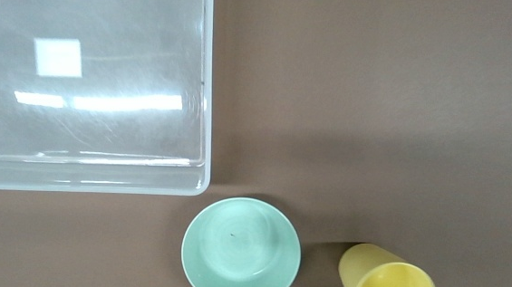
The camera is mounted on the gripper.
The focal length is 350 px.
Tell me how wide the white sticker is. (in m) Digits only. 0.045
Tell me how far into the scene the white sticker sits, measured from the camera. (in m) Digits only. 0.356
